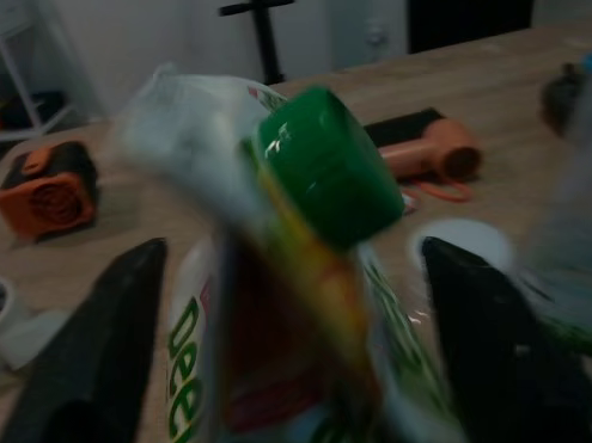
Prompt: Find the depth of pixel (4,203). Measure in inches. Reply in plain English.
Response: The estimated depth of pixel (4,203) from the camera is 17.7 inches.

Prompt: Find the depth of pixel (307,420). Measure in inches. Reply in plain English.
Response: The estimated depth of pixel (307,420) from the camera is 3.8 inches.

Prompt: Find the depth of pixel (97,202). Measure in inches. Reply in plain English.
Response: The estimated depth of pixel (97,202) from the camera is 19.9 inches.

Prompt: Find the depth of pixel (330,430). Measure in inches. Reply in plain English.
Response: The estimated depth of pixel (330,430) from the camera is 3.7 inches.

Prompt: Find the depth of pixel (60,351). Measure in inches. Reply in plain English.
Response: The estimated depth of pixel (60,351) from the camera is 2.8 inches.

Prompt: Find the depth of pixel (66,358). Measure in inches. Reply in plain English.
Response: The estimated depth of pixel (66,358) from the camera is 2.8 inches.

